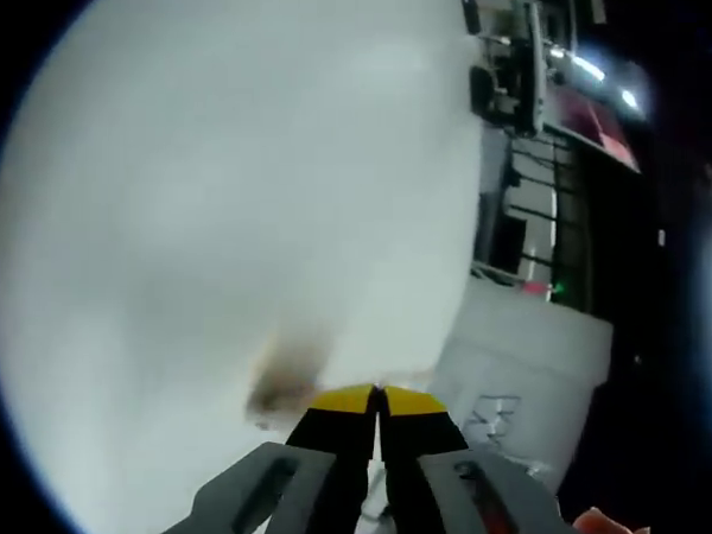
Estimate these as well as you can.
the bag at [286, 376] z-depth (centimeters):
14.5
pixel [551, 210] depth (from camera) (centimeters):
306.2
distance between pixel [414, 227] and the bag at [286, 376] (centimeters):
19.0
viewer distance to pixel [508, 180] (centimeters):
199.3
pixel [496, 178]–pixel [565, 185] distance (centimeters):
291.5
depth reading for pixel [353, 242] (centimeters):
16.8
pixel [565, 185] camera distance (centimeters):
309.9
